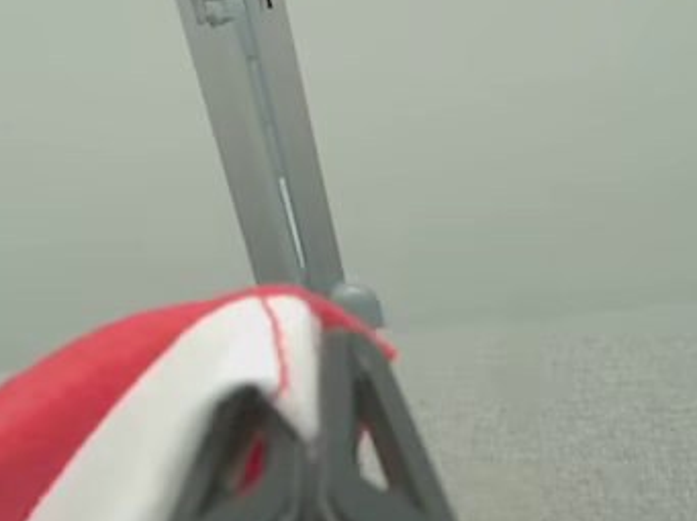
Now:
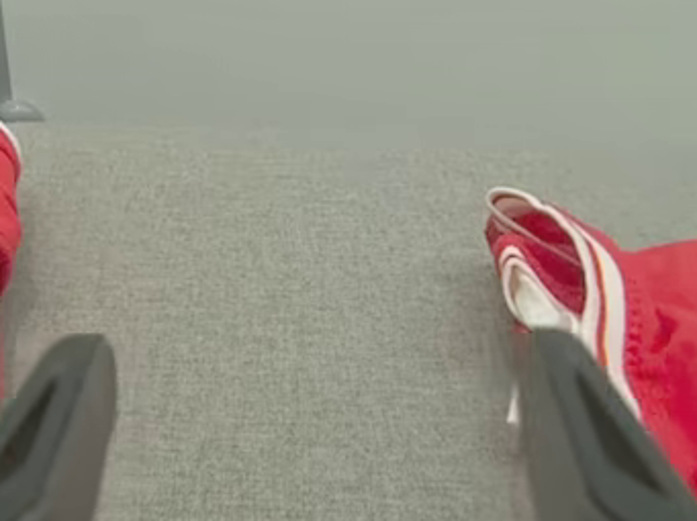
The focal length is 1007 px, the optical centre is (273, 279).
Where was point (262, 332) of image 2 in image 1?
out of view
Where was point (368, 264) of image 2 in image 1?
out of view
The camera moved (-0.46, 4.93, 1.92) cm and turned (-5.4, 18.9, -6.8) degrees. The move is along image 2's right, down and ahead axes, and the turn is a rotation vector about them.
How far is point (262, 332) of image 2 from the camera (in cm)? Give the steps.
Match in image 1: out of view, so can't triangulate
Depth ≈ 29.7 cm
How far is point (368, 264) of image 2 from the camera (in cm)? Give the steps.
Match in image 1: out of view, so can't triangulate
Depth ≈ 33.1 cm
